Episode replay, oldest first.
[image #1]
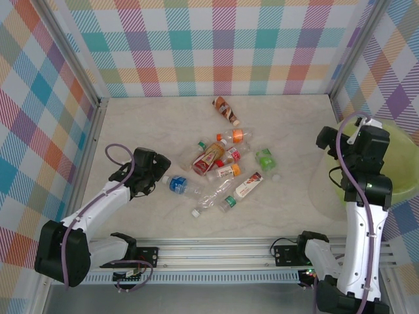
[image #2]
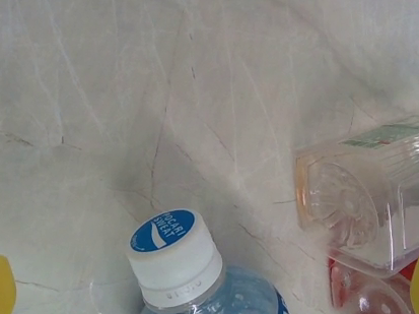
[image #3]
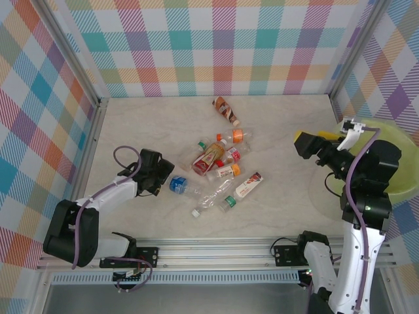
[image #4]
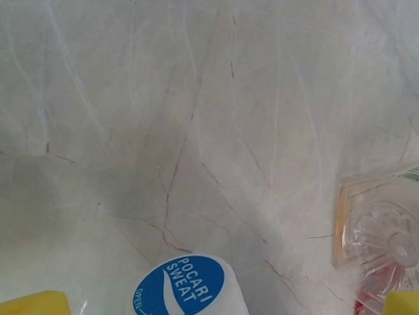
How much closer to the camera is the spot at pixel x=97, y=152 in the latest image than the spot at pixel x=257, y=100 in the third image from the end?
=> 84 millimetres
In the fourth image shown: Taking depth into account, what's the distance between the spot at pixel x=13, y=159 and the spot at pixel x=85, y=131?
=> 20 millimetres
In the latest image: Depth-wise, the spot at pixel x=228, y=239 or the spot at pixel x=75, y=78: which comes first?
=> the spot at pixel x=75, y=78
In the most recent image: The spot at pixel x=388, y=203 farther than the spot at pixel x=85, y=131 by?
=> 32 millimetres
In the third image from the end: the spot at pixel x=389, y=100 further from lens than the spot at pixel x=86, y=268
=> yes
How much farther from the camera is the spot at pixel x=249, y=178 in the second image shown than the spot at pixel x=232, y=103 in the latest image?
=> 71 millimetres
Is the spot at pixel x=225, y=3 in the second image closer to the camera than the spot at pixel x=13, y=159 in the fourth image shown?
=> no
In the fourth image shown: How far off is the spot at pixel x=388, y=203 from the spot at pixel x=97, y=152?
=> 106 millimetres
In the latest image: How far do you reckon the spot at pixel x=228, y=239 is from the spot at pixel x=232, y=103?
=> 50 millimetres
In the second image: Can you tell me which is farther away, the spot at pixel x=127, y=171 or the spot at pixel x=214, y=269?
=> the spot at pixel x=127, y=171
